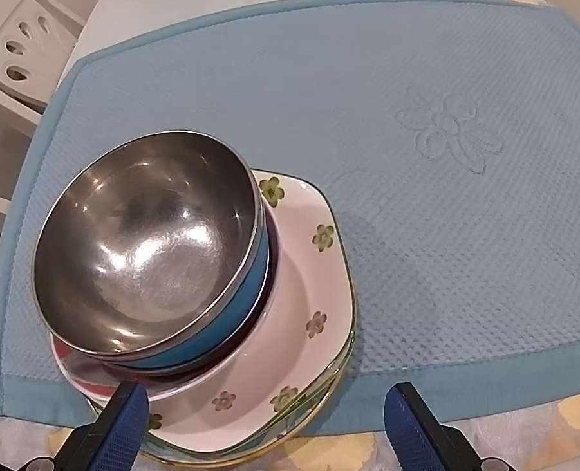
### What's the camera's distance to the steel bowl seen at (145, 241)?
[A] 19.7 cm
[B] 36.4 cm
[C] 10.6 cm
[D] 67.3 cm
A

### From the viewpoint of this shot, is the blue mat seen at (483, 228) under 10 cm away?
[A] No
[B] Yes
A

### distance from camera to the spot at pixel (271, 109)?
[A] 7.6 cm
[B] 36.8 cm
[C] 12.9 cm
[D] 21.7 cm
B

